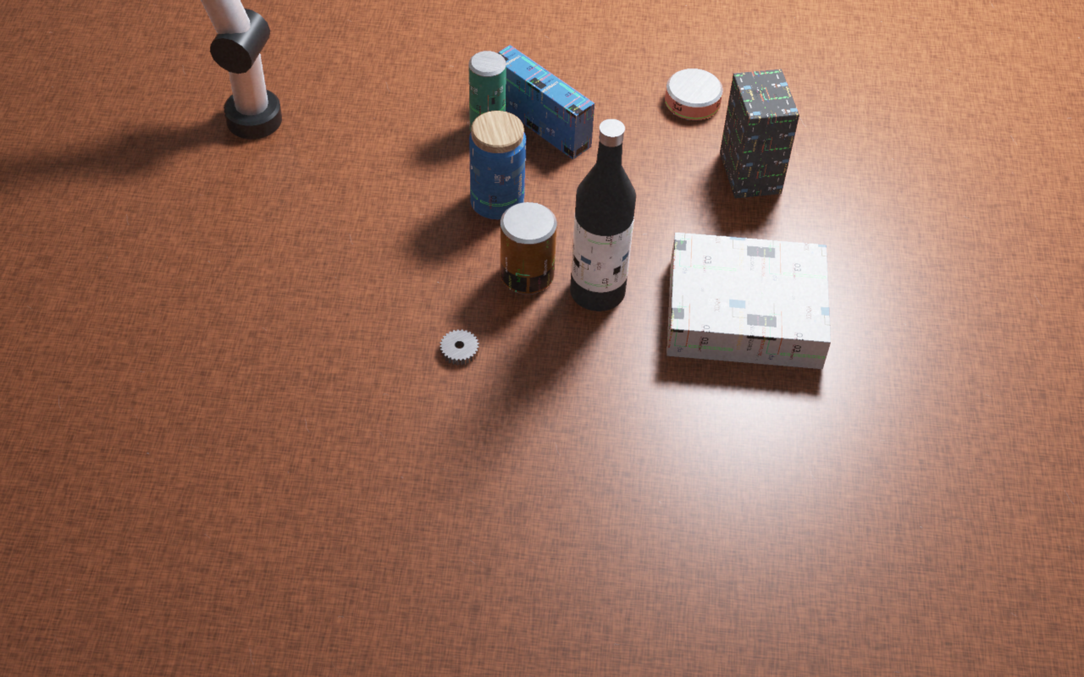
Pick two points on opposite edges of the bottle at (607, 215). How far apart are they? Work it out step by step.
Physical span ≈ 7.4 cm
Endpoints: (575, 213), (633, 217)
Apparent span = √((633 − 575)² + (217 − 213)²) = 58 px
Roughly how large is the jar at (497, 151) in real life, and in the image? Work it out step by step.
Physical span ≈ 15.4 cm
Endpoints: (497, 111), (497, 218)
Apparent span = 218 − 111 = 107 px
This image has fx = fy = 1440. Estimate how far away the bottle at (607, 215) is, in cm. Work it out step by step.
Distance = focal length × physical span ÷ apparent span = 1440 × 7.4 ÷ 58 = 183.7 cm
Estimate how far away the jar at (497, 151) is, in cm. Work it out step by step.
Distance = focal length × physical span ÷ apparent span = 1440 × 15.4 ÷ 107 = 207.3 cm
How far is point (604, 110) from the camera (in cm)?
218.0
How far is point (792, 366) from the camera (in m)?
1.885
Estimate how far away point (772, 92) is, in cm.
198.5
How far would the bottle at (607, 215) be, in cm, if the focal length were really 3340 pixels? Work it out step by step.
Distance = focal length × physical span ÷ apparent span = 3340 × 7.4 ÷ 58 = 426.1 cm
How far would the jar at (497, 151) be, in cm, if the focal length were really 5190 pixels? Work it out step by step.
Distance = focal length × physical span ÷ apparent span = 5190 × 15.4 ÷ 107 = 747.0 cm
